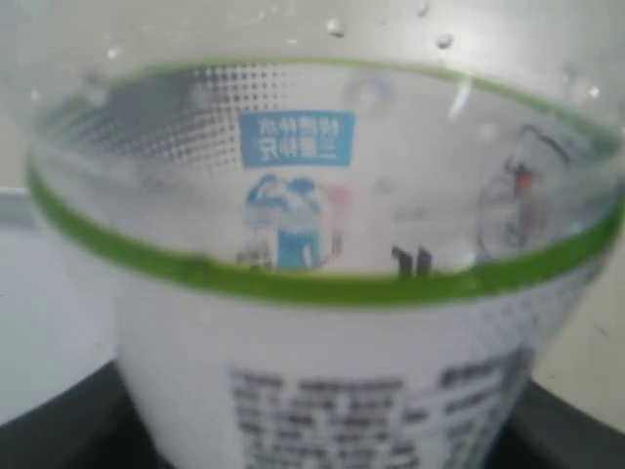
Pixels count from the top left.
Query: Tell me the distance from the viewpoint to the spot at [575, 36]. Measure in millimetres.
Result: The spot at [575, 36] sits about 366 mm away.
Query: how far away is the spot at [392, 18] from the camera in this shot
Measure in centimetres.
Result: The camera is 40.3 cm from the spot at [392, 18].
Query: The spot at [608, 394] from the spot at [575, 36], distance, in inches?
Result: About 11.5 in apart.
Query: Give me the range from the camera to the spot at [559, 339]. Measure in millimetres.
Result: Roughly 191 mm.
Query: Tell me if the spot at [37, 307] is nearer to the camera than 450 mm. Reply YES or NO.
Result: YES
